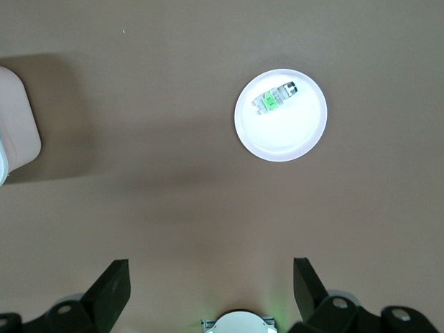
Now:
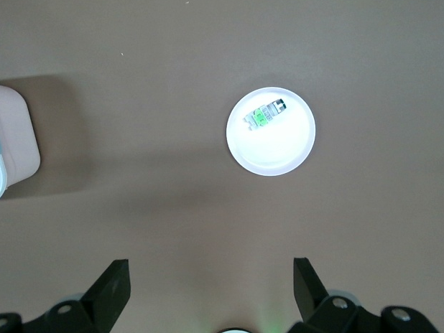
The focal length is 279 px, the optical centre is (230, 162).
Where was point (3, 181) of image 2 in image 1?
[5, 167]
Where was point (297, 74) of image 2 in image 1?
[309, 55]
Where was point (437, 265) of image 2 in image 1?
[442, 251]
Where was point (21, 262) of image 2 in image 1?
[26, 245]
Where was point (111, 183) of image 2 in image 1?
[115, 167]
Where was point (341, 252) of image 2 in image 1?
[347, 237]
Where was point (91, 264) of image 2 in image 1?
[97, 248]
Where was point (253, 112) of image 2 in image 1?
[263, 95]
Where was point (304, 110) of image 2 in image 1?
[316, 93]
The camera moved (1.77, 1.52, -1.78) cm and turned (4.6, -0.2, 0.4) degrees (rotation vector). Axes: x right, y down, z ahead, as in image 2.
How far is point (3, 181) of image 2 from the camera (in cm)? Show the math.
Same point in image 1: (5, 167)
Lens distortion: small
With the camera's turn undone = (5, 167) rotated by (-4.6, 0.2, -0.4) degrees = (6, 191)
Parallax in y = 191 - 181 = 10 px
Pixels from centre = 191 - 162 = 29 px
Depth = (focal length * move down - pixels from centre * move ahead) / parallax = (279 * 1.52 - 29 * (-1.78)) / 10 = (424.08 - (-51.62)) / 10 = 475.7 / 10 = 47.6 cm
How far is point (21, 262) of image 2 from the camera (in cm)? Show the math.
Same point in image 1: (26, 245)
Lens distortion: small
With the camera's turn undone = (26, 245) rotated by (-4.6, 0.2, -0.4) degrees = (22, 271)
Parallax in y = 271 - 262 = 9 px, too small to triangulate
Depth ≈ 66.9 cm
